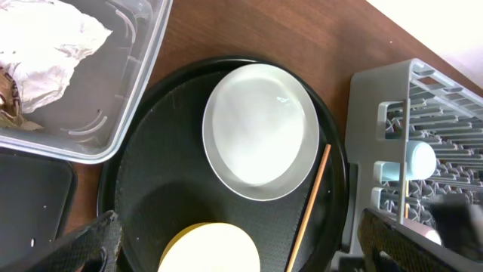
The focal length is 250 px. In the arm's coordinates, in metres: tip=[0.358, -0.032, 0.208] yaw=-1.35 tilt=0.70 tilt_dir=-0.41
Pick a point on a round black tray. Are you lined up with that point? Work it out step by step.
Round black tray: at (159, 174)
Going straight down, the gripper lands at: (159, 179)
Error right in the image ≈ 0.000 m
Error up in the image ≈ 0.006 m
Image right, in the arm's axes = (cos(yaw), sin(yaw)) = (cos(-1.35), sin(-1.35)) = (0.219, -0.976)
Image up, in the arm's axes = (-sin(yaw), cos(yaw)) = (0.976, 0.219)
Move = error right × image right + error up × image up = 0.000 × (0.219, -0.976) + 0.006 × (0.976, 0.219) = (0.006, 0.001) m
Target = tip + move = (0.358, -0.032) + (0.006, 0.001) = (0.364, -0.031) m
Distance to move = √(0.006² + 0.001²) = 0.006 m
Lined up (within 0.02 m)? 0.006 < 0.02, so yes
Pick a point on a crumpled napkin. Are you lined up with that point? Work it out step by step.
Crumpled napkin: at (45, 45)
Going straight down, the gripper lands at: (159, 179)
Error right in the image ≈ -0.110 m
Error up in the image ≈ 0.126 m
Image right, in the arm's axes = (cos(yaw), sin(yaw)) = (cos(-1.35), sin(-1.35)) = (0.219, -0.976)
Image up, in the arm's axes = (-sin(yaw), cos(yaw)) = (0.976, 0.219)
Move = error right × image right + error up × image up = -0.110 × (0.219, -0.976) + 0.126 × (0.976, 0.219) = (0.099, 0.135) m
Target = tip + move = (0.358, -0.032) + (0.099, 0.135) = (0.457, 0.103) m
Distance to move = √(0.099² + 0.135²) = 0.167 m
Lined up (within 0.02 m)? 0.167 ≥ 0.02, so no
